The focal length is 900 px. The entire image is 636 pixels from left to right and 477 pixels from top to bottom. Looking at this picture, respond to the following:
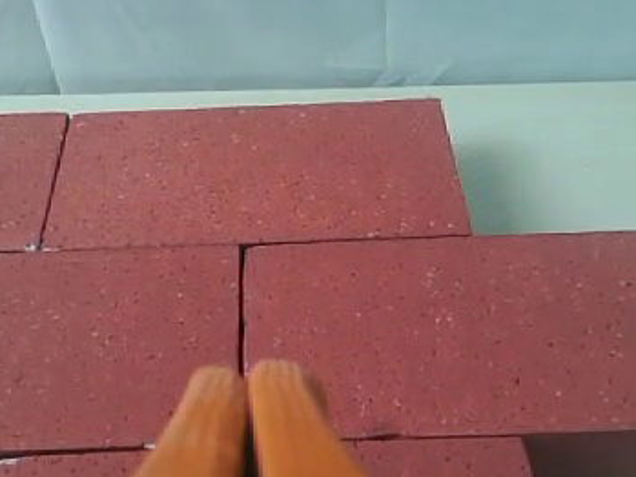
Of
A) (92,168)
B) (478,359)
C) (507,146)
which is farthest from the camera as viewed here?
(507,146)

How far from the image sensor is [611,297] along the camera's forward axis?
46.6 cm

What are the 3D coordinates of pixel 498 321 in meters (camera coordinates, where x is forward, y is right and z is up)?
(0.455, 0.089, -0.041)

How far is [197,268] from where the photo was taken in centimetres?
47.6

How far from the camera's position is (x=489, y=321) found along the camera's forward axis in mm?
455

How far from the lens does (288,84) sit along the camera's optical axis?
668mm

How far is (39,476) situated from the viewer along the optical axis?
1.308 feet

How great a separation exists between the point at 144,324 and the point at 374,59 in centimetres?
29.4

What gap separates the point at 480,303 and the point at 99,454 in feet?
0.66

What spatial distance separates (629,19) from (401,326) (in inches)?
12.25

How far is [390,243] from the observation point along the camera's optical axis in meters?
0.49

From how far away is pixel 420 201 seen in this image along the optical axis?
511 mm

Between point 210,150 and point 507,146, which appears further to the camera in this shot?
point 507,146

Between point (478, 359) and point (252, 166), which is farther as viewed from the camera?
point (252, 166)

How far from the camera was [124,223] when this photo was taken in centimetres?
49.9

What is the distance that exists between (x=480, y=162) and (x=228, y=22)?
20.1cm

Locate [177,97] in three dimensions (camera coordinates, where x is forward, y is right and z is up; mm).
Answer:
(665, -105, 106)

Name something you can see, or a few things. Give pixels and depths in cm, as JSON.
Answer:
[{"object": "bricks", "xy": [4, 339], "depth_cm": 44.6}]
